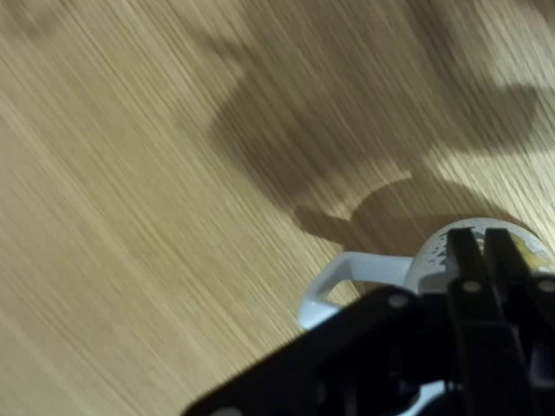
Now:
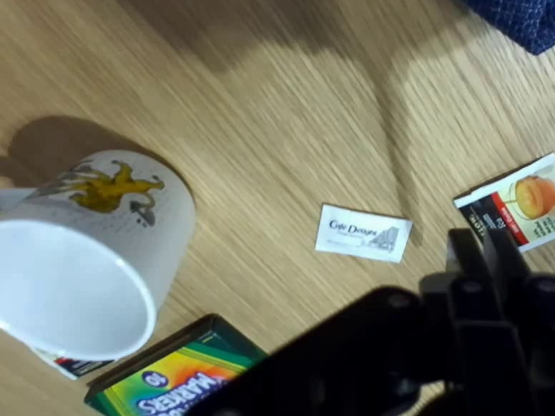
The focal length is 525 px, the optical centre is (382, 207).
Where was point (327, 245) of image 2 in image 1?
out of view
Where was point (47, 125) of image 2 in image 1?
[408, 187]
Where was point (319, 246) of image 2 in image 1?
out of view
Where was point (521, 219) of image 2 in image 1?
out of view
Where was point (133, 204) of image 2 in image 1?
hidden
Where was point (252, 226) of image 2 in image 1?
out of view
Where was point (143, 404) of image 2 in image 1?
out of view
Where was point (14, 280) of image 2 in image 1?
hidden
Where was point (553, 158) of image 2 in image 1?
out of view
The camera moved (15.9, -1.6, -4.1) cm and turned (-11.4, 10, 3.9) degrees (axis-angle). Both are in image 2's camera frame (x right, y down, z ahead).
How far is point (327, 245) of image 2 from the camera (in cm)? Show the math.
In image 1: out of view, so can't triangulate
Depth by eye ≈ 34.1 cm
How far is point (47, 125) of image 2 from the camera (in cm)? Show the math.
In image 1: (408, 187)
Lens distortion: small
Without the rotation = (408, 187) rotated by (11.4, -10, -3.9) degrees = (310, 81)
Parallax in x = 310 - 47 = 263 px
Pixels from centre = 310 - 382 = -72 px
Depth = (focal length × move right - pixels from centre × move ahead) / parallax = (525 × 15.9 - (-72) × (-4.1)) / 263 = (8347.5 - 295.2) / 263 = 8052.3 / 263 = 30.6 cm
